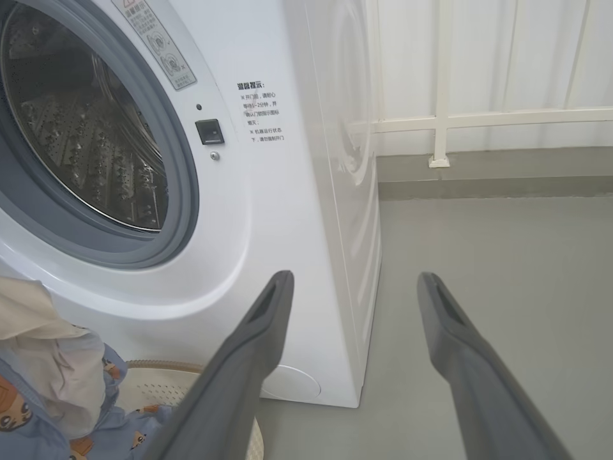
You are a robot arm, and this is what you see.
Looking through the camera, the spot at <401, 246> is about 84.9 cm away.
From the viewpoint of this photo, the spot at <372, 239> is 61.8 cm away.
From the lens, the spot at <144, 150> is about 74.3 cm away.
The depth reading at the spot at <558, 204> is 87.8 cm.
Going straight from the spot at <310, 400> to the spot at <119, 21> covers 51.5 cm.
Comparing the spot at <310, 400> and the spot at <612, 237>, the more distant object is the spot at <612, 237>.
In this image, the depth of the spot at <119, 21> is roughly 27.5 cm.
